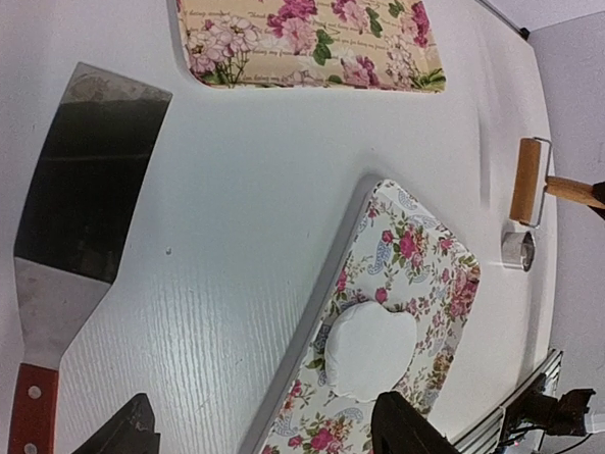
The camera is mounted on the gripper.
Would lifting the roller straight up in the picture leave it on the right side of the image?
yes
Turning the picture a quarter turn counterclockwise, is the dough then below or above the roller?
below
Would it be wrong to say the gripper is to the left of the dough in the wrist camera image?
no
